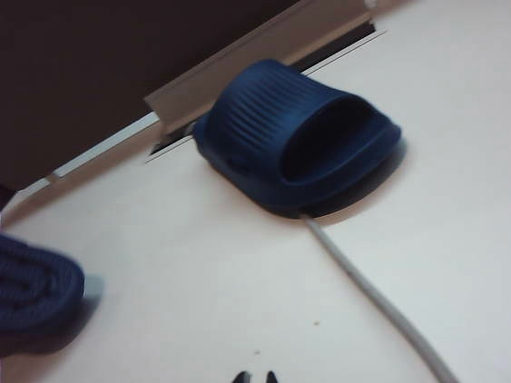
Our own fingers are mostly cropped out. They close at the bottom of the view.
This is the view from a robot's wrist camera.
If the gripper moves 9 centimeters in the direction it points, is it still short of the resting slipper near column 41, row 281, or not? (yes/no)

yes

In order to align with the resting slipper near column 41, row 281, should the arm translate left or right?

I'm going with left.

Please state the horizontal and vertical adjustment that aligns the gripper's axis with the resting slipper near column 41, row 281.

It's 22.7 centimeters to the left and 16.6 centimeters down.

